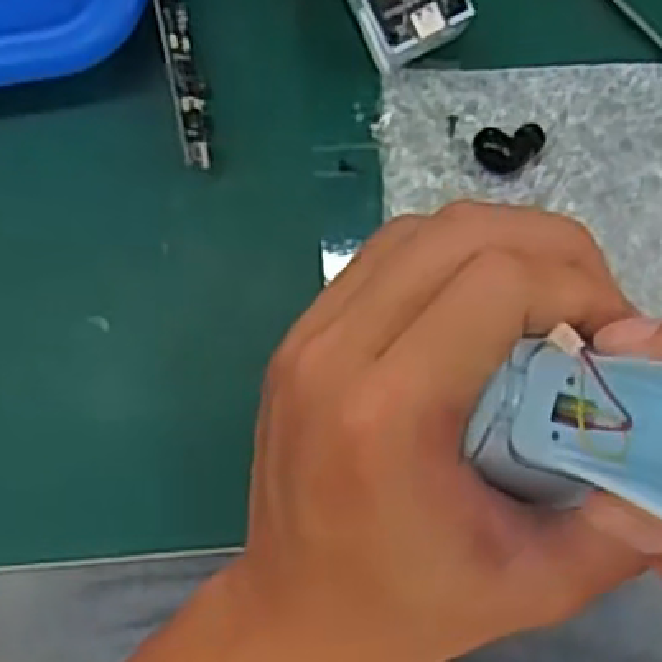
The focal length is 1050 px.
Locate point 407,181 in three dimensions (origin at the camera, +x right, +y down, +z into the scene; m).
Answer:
(0.023, -0.043, 0.312)

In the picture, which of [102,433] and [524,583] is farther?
[102,433]

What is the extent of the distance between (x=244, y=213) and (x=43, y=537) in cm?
11.1

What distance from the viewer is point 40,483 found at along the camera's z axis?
0.312 metres

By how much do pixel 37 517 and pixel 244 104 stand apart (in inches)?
5.26

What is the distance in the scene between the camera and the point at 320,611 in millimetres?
253

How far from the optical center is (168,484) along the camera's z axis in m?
0.307

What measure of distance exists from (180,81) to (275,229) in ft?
0.154

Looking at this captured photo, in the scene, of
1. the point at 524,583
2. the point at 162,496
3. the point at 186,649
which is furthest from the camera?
the point at 162,496

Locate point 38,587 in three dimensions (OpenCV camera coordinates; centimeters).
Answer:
(-12.3, 10.9, 44.9)

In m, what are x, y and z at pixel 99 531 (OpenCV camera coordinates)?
(-0.067, 0.059, 0.309)

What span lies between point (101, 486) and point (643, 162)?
0.604ft

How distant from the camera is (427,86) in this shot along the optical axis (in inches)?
12.32

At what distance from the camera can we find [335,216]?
0.312 m

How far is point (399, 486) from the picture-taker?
0.224m

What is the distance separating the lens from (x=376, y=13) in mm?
284

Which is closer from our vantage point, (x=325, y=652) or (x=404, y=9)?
(x=325, y=652)

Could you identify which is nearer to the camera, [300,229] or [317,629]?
[317,629]

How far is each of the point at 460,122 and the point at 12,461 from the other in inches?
6.42

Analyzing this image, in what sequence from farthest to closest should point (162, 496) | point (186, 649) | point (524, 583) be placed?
point (162, 496) > point (186, 649) > point (524, 583)

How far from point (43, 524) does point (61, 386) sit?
0.041 meters

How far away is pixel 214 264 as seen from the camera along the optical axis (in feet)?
1.017

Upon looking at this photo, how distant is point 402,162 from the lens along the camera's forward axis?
1.025 ft
